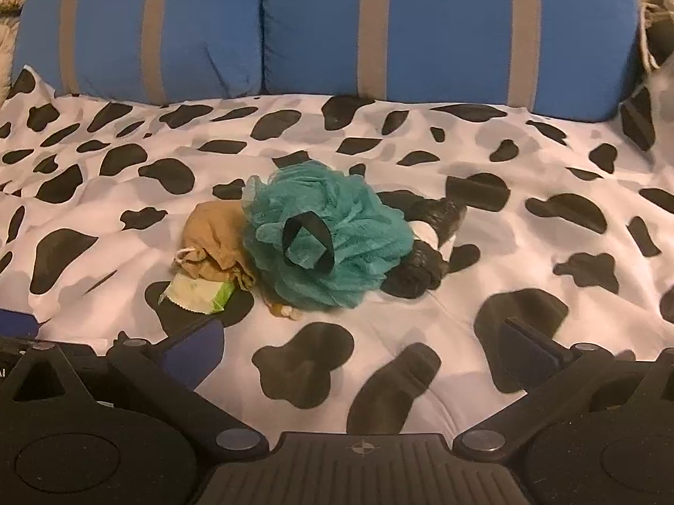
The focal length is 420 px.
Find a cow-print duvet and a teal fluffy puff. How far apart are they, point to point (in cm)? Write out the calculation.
Cow-print duvet: at (651, 229), depth ≈ 36.4 cm
Teal fluffy puff: at (372, 236), depth ≈ 28.1 cm
Offset across the image ≈ 29.7 cm
Depth offset = 36.4 - 28.1 = 8.3 cm
Total distance = √(offset across the image² + depth offset²) = √(29.7² + 8.3²) = 30.8 cm
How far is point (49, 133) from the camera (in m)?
0.629
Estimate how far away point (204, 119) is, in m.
0.611
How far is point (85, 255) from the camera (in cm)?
36.2
